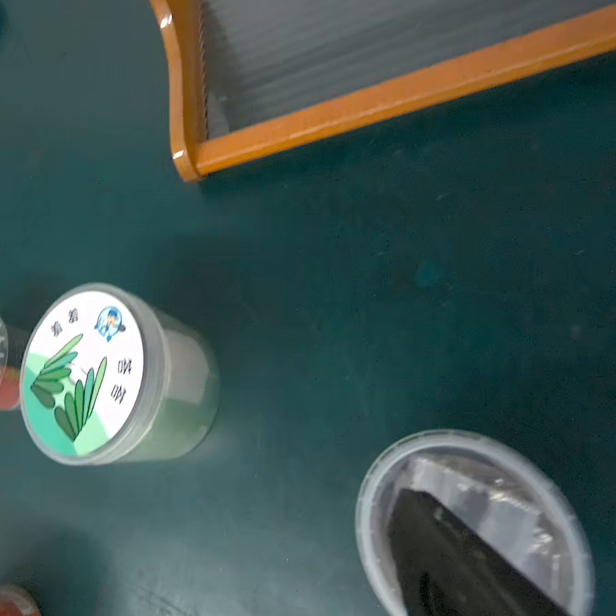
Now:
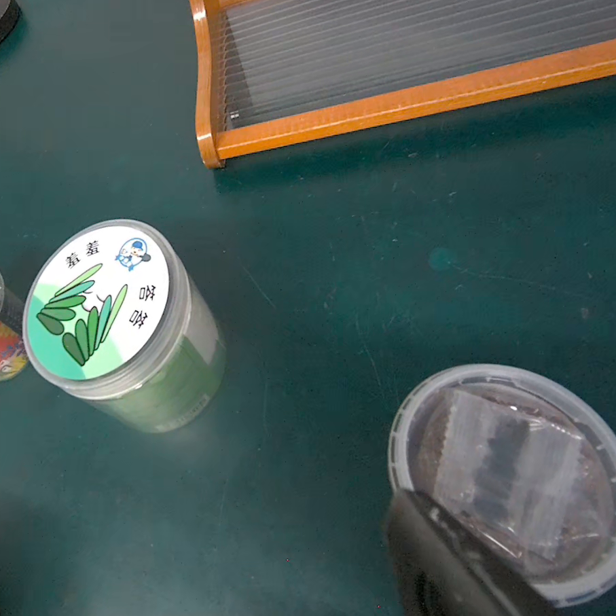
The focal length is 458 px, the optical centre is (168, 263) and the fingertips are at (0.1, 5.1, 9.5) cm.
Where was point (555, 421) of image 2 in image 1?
[513, 493]
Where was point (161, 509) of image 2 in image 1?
[172, 532]
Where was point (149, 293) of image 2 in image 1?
[126, 367]
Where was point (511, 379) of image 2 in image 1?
[474, 449]
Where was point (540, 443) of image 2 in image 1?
[499, 513]
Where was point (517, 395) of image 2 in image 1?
[479, 466]
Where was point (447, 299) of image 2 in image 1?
[433, 319]
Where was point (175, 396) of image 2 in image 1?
[170, 442]
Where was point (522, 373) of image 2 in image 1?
[486, 442]
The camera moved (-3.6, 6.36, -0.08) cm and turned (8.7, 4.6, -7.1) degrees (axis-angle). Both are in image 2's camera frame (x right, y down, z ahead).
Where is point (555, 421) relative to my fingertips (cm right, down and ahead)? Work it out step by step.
Same point in image 1: (513, 493)
Lens distortion: small
Corrected for the turn = (513, 493) rotated by (-8.7, -4.6, 7.1) degrees = (453, 614)
Disparity in y = 614 − 421 = 193 px
Pixels from centre = 614 − 263 = 351 px
Depth = (focal length × move down − pixels from centre × move ahead) / disparity = (458 × 6.36 − 351 × (-0.08)) / 193 = (2912.88 − (-28.08)) / 193 = 2940.96 / 193 = 15.2 cm
Right of the camera ≈ 12.8 cm
Down from the camera ≈ 4.9 cm
From the fingertips = (right, down, depth) − fingertips = (12.8, 4.9, 15.2) − (0.1, 5.1, 9.5) = (12.7, -0.2, 5.7) cm
Would closing now pinch that exact spot? no
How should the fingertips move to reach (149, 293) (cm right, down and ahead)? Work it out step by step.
Same point in image 1: (126, 367)
Lens distortion: small
Corrected for the turn = (126, 367) rotated by (-8.7, -4.6, 7.1) degrees = (68, 436)
Disparity in y = 436 − 293 = 143 px
Pixels from centre = 436 − 263 = 173 px
Depth = (focal length × move down − pixels from centre × move ahead) / disparity = (458 × 6.36 − 173 × (-0.08)) / 143 = (2912.88 − (-13.84)) / 143 = 2926.72 / 143 = 20.5 cm
Right of the camera = (x − centre x) × depth / focal length = (149 − 168) × 20.5 / 458 = -0.9 cm
Down from the camera = (y − centre y) × depth / focal length = (293 − 263) × 20.5 / 458 = 1.3 cm
From the fingertips = (right, down, depth) − fingertips = (-0.9, 1.3, 20.5) − (0.1, 5.1, 9.5) = (-1.0, -3.8, 11.0) cm
Would closing now pinch that exact spot? no
